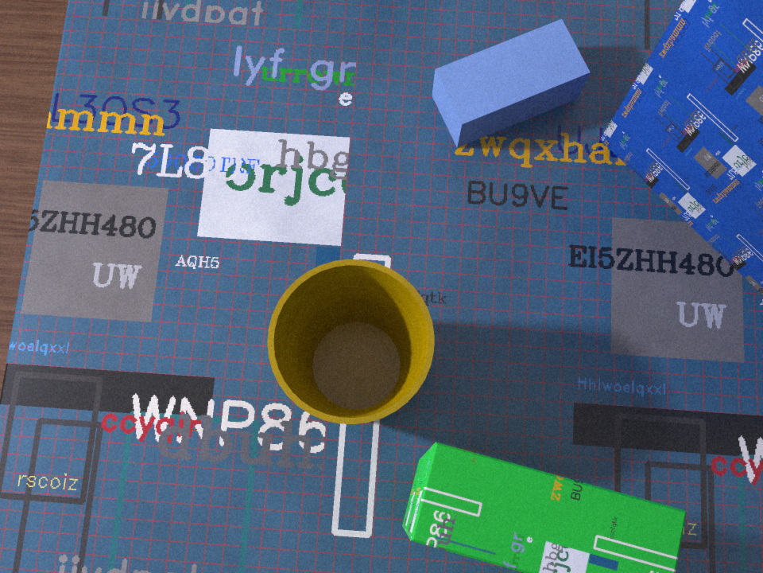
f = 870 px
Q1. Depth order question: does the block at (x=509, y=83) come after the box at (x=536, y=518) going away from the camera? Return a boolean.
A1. True

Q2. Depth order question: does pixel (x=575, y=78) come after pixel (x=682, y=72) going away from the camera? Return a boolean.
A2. True

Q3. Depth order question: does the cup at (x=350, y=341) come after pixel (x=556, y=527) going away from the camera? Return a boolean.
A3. True

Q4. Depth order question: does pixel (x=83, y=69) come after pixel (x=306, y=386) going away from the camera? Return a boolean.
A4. True

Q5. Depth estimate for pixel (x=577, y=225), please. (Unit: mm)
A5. 518 mm

